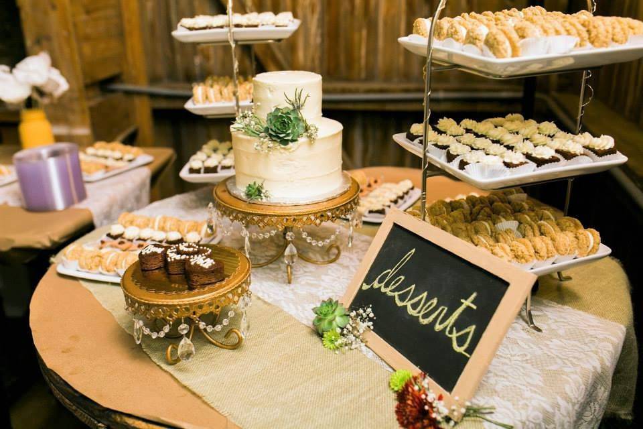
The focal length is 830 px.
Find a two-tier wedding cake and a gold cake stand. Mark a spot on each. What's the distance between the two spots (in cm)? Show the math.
Two-tier wedding cake: at (287, 139), depth ≈ 152.4 cm
Gold cake stand: at (290, 221), depth ≈ 151.0 cm
Difference in the image plane ≈ 15.0 cm
Depth difference = 152.4 − 151.0 = 1.4 cm
Total distance = √(difference in the image plane² + depth difference²) = √(15.0² + 1.4²) = 15.1 cm
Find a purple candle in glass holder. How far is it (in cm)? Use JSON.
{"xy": [50, 177], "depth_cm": 188.2}
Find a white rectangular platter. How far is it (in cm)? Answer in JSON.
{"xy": [512, 177], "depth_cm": 136.7}
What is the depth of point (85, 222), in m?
1.910
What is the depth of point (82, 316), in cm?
150.5
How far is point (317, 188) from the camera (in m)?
1.579
